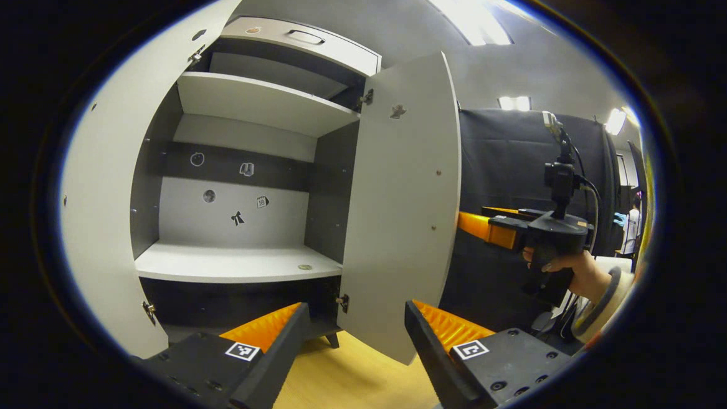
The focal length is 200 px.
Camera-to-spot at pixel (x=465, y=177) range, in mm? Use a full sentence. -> The spot at pixel (x=465, y=177) is at a depth of 1047 millimetres.
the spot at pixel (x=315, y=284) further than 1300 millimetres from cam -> No
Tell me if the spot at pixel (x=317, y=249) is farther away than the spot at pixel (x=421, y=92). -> Yes
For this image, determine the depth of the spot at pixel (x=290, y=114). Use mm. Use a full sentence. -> Measured from the camera, the spot at pixel (x=290, y=114) is 483 millimetres away.
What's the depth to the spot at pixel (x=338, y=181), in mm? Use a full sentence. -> From the viewpoint of this photo, the spot at pixel (x=338, y=181) is 539 millimetres away.
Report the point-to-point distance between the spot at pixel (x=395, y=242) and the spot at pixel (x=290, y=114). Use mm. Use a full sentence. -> The Euclidean distance from the spot at pixel (x=395, y=242) to the spot at pixel (x=290, y=114) measures 469 millimetres.
